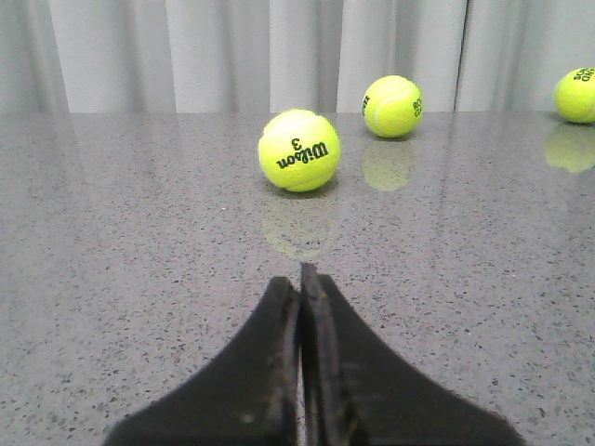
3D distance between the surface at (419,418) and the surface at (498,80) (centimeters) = 66
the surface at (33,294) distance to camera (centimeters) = 27
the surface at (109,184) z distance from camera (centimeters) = 42
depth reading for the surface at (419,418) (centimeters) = 6
